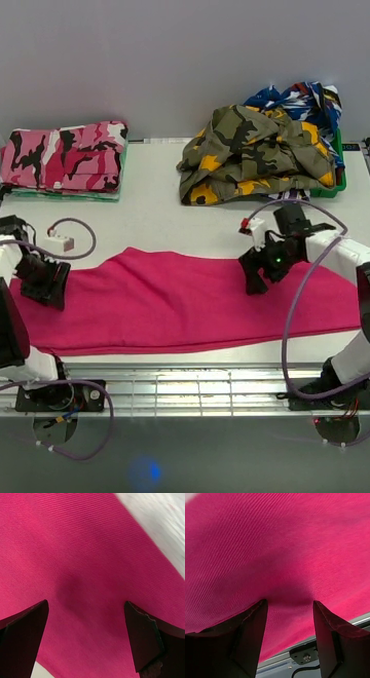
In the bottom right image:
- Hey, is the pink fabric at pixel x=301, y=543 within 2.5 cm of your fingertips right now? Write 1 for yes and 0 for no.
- 0
